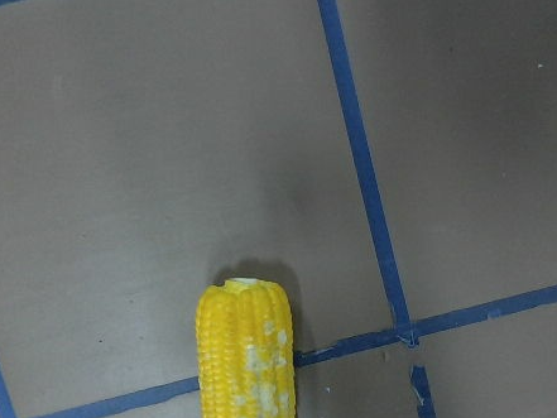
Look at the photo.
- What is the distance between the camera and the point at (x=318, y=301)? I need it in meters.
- 0.355 meters or so.
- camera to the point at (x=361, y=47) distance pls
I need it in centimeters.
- 34.0 centimeters.
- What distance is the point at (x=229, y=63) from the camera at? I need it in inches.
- That's 13.5 inches.
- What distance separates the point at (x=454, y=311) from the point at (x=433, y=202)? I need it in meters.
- That's roughly 0.068 meters.
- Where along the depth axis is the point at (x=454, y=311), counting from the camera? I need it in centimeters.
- The camera is 35.4 centimeters from the point at (x=454, y=311).
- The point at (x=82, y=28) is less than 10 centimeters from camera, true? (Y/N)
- N
